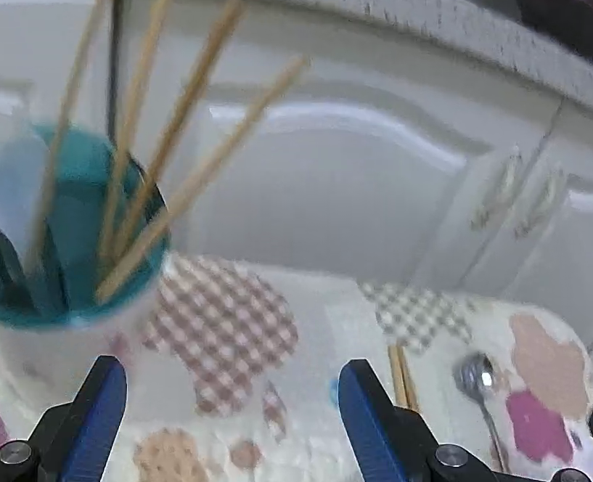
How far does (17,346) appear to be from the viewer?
16.8cm

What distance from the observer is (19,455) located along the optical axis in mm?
65

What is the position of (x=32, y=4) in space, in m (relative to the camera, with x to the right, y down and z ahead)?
(-0.194, -0.187, 0.265)

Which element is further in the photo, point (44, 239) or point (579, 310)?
point (579, 310)

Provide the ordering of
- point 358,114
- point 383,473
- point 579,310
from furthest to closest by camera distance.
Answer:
1. point 579,310
2. point 358,114
3. point 383,473

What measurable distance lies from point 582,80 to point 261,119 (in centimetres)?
33.0

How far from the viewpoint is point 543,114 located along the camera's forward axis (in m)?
0.412

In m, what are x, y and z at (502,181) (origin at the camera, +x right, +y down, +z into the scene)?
(0.233, -0.068, 0.463)

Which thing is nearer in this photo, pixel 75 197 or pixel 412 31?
pixel 75 197

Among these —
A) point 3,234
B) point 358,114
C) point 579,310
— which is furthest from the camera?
point 579,310

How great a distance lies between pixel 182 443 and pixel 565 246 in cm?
55.4

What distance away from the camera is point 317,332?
35.0 cm

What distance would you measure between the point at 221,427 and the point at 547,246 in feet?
1.626

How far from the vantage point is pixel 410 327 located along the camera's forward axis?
1.251ft

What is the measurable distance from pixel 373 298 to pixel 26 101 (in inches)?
13.86

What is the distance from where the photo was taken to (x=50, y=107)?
0.327m

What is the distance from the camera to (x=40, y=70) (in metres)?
0.304

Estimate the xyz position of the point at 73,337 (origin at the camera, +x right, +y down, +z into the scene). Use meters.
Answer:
(-0.096, 0.042, 0.173)

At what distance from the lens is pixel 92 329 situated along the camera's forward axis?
0.579ft

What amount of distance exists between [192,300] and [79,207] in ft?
0.414

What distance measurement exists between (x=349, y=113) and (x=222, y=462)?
0.307 meters

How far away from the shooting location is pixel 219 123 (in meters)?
0.390
